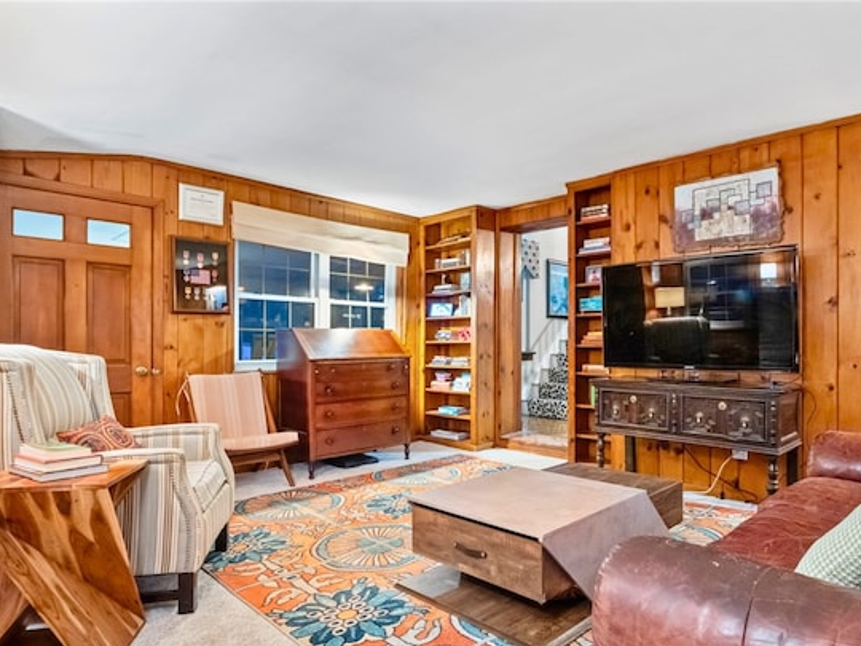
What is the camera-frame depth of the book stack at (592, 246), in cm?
440.2
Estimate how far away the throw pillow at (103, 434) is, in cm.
226.8
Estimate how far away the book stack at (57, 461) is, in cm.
174.9
